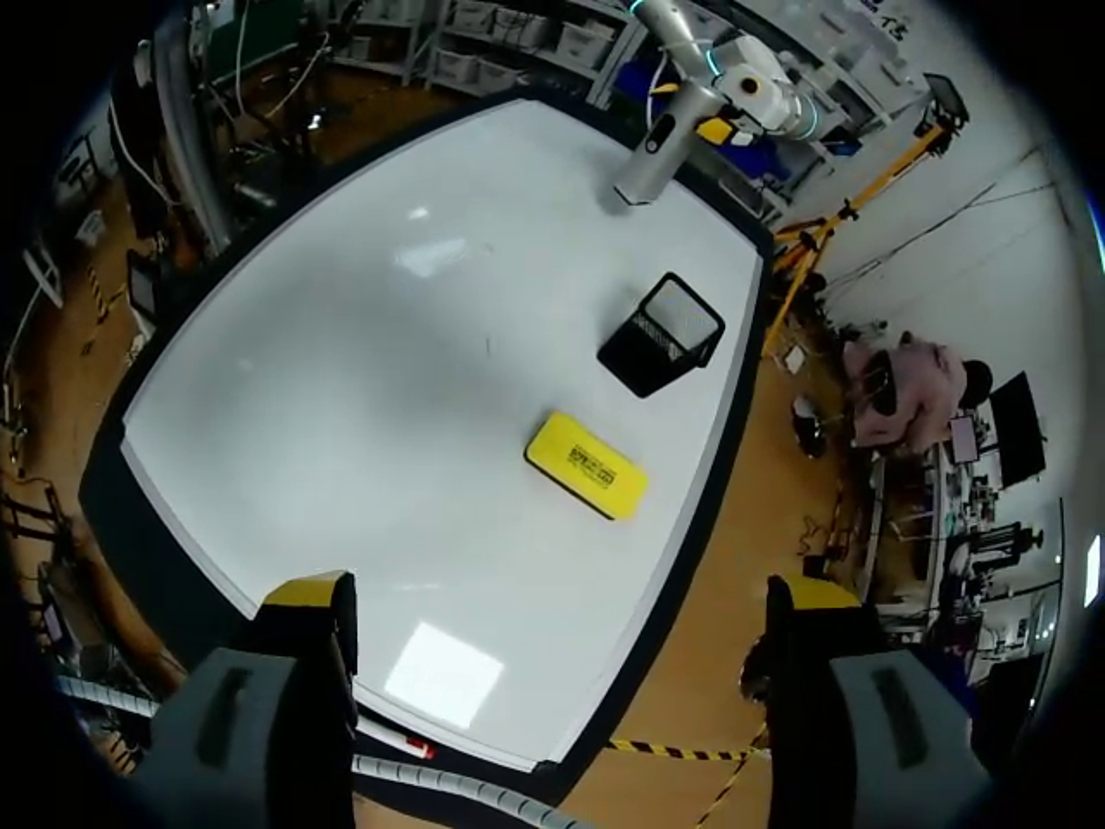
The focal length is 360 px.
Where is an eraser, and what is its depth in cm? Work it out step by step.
Position in the image: (587, 463)
Edge pixels: (538, 431), (639, 503)
Size in the image = sqrt((639 - 538)^2 + (503 - 431)^2) = 124 px
Real size ≈ 11.1 cm
Distance from the camera = focal length * real size / size in the image = 360 * 11.1 / 124 = 32.2 cm
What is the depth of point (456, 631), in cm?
25.8
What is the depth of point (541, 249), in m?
0.400
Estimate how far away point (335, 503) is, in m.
0.255
